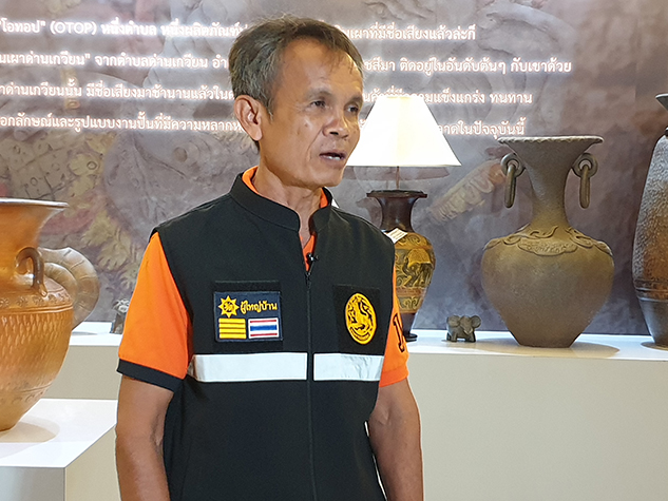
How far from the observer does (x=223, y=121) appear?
393 cm

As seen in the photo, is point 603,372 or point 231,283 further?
point 603,372

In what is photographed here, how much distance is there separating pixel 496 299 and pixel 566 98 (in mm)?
966

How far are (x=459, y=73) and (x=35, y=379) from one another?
2561mm

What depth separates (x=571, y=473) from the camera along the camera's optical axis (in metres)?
3.16

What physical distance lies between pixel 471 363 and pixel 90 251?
68.2 inches

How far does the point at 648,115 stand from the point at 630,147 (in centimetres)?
15

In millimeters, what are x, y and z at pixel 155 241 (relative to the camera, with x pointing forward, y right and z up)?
(1430, -273, 15)

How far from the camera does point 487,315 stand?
3958 millimetres

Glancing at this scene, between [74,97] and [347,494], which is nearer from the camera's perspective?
[347,494]

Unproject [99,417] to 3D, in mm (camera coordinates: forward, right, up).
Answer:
(2008, -506, -360)

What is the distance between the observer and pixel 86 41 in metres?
3.93

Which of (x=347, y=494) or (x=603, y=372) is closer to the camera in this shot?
(x=347, y=494)

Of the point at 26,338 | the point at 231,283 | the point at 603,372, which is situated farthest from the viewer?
the point at 603,372

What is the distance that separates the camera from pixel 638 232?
3644mm

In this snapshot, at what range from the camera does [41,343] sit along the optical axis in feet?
5.93

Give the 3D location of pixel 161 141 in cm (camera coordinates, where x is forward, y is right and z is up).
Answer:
(394, -73, 46)

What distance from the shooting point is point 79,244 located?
3972 millimetres

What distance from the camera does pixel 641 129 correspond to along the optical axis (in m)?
3.89

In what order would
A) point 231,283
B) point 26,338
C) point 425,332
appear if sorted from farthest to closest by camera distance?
1. point 425,332
2. point 26,338
3. point 231,283

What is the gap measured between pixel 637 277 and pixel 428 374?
3.27 feet

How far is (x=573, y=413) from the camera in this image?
10.4 ft

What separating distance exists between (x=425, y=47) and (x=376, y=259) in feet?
8.20
